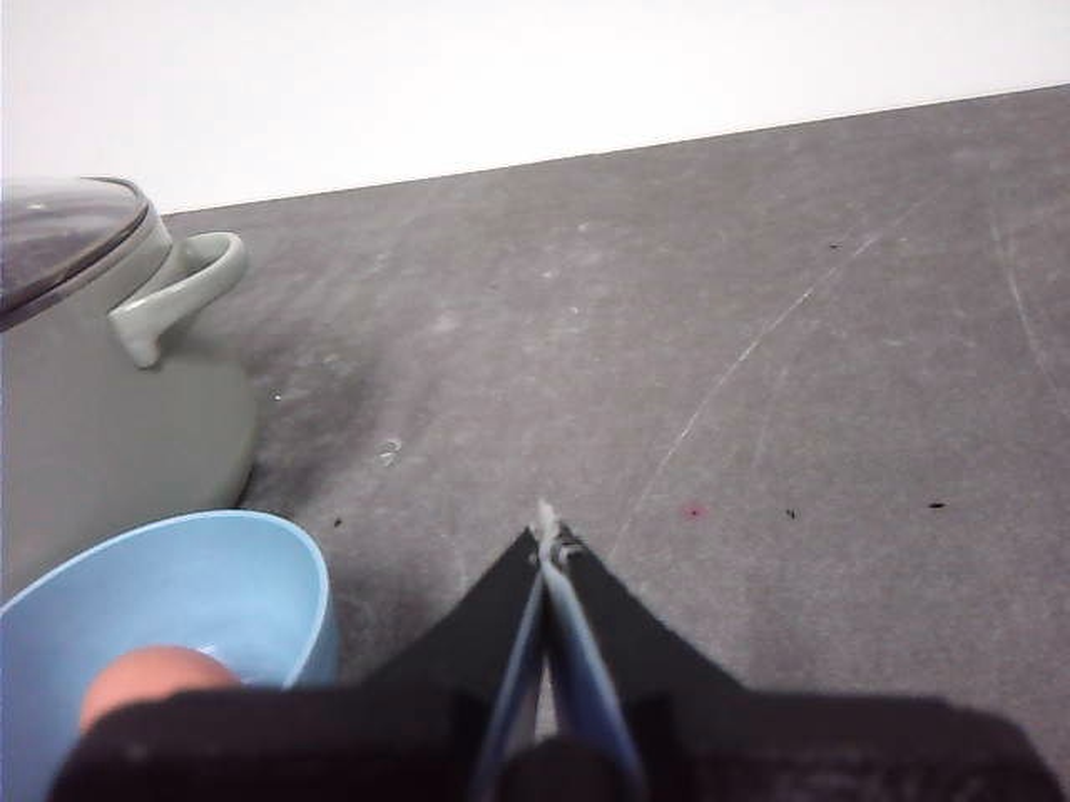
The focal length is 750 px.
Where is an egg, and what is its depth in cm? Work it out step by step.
Position in the image: (156, 682)
Endpoints: (85, 698), (213, 659)
Apparent span = sqrt((213 - 85)^2 + (698 - 659)^2) = 134 px
Real span: about 4.2 cm
Distance = focal length * real span / apparent span = 750 * 4.2 / 134 = 23.5 cm
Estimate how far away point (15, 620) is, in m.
0.246
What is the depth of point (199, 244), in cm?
33.0
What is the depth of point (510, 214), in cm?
64.8
